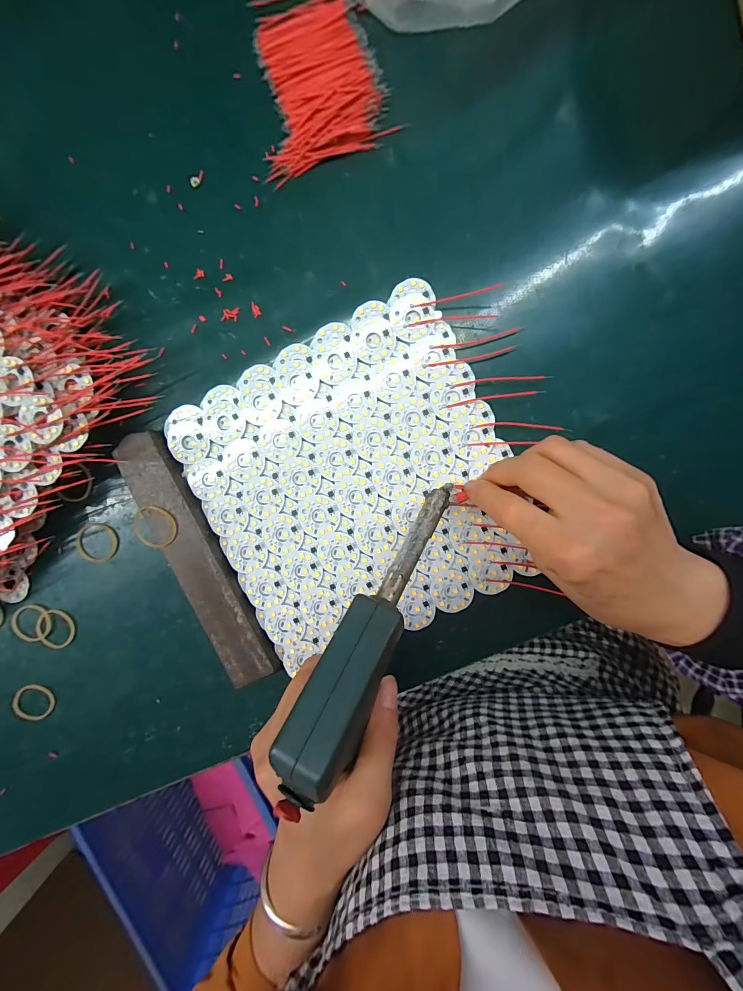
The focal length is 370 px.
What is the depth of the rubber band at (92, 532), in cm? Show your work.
Endpoints: (75, 543), (120, 543)
Real size ≈ 3.5 cm
Size in the image = 120 - 75 = 45 px
Distance = focal length × real size / size in the image = 370 × 3.5 / 45 = 28.8 cm
